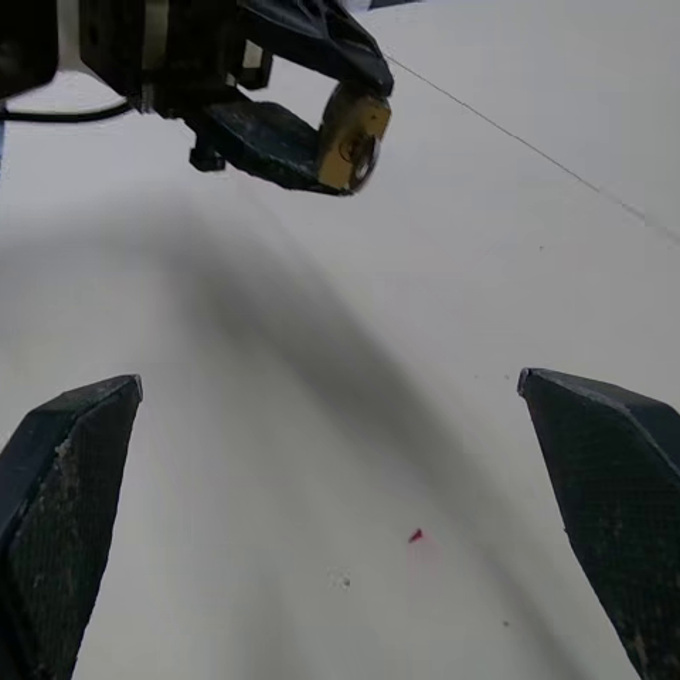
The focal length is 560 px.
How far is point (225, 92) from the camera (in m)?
0.175
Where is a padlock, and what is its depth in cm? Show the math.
Position in the image: (352, 135)
Opposite edges: (333, 189), (365, 89)
Size in pixels = √((365 − 333)² + (189 − 89)²) = 105 px
Actual size ≈ 2.5 cm
Distance = focal length × actual size ÷ size in pixels = 560 × 2.5 ÷ 105 = 13.3 cm
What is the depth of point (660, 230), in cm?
34.9
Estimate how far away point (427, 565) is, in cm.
20.4
